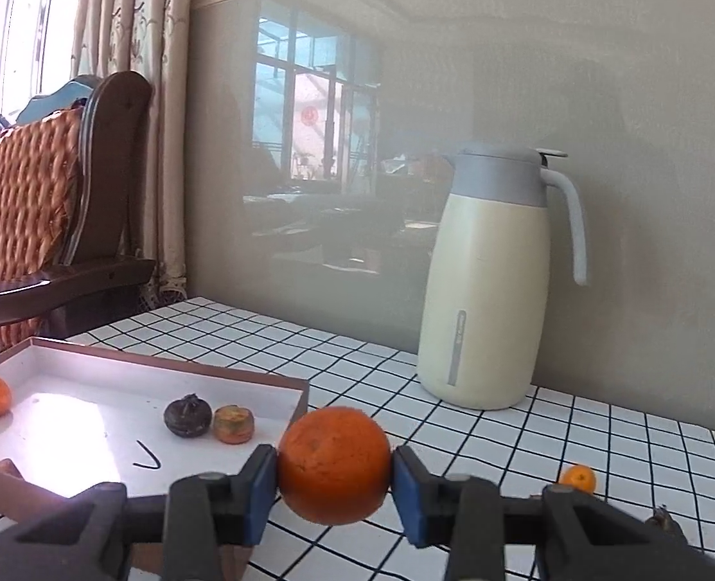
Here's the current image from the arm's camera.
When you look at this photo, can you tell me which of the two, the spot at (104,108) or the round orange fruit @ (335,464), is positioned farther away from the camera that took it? spot at (104,108)
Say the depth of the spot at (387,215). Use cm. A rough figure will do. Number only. 65
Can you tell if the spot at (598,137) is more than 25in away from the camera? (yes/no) No
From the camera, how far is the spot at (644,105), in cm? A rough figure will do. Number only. 47
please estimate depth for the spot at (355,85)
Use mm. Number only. 642
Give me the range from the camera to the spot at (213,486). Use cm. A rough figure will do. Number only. 9
